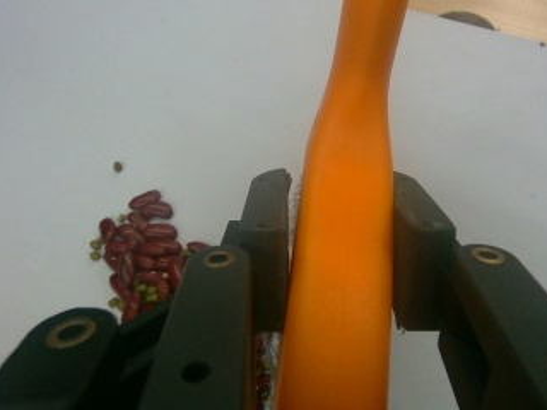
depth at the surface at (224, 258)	3.0 in
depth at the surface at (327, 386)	2.7 in
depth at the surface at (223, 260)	3.0 in
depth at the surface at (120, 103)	9.5 in
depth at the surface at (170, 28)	10.6 in
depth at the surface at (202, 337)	2.1 in
